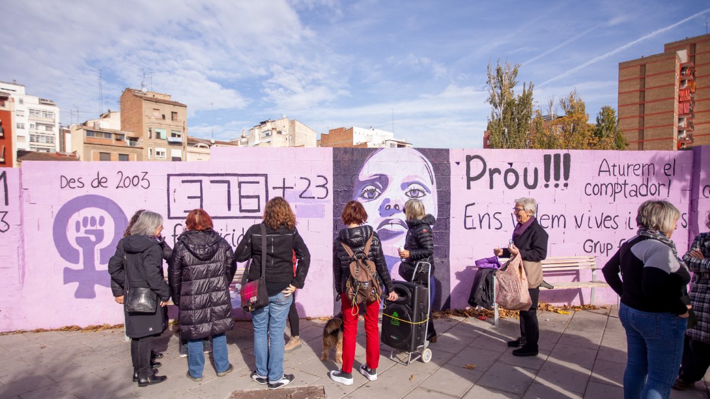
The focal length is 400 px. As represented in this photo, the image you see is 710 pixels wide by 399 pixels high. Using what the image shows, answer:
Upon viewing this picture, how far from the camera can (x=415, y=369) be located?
429 centimetres

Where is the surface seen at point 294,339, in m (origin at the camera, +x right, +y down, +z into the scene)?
(-0.76, 1.75, 4.97)

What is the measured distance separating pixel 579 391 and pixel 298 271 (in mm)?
2892

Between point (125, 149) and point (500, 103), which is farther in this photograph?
point (125, 149)

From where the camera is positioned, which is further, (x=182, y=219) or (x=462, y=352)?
(x=182, y=219)

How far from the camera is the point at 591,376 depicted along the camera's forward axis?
160 inches

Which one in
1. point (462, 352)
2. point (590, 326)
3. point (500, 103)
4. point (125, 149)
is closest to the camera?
point (462, 352)

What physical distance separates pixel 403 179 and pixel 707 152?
5.04 m

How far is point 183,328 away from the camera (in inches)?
151

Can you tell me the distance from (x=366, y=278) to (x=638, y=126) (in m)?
74.3

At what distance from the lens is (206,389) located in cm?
390

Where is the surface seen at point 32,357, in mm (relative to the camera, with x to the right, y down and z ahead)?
(-3895, 1907, 4793)

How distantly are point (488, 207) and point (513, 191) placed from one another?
1.68 ft

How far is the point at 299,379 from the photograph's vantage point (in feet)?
13.4

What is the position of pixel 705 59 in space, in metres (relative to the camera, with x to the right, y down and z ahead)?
(55.59, -22.14, 62.97)

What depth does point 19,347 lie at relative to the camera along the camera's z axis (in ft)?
16.8

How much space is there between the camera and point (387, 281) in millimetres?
3943

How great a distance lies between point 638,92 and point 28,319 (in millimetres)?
77447

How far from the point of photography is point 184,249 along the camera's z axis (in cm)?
381

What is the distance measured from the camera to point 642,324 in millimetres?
2791

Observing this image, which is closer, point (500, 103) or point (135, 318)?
point (135, 318)

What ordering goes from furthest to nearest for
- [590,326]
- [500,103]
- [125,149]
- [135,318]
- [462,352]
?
1. [125,149]
2. [500,103]
3. [590,326]
4. [462,352]
5. [135,318]

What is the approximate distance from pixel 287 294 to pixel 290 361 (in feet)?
3.71
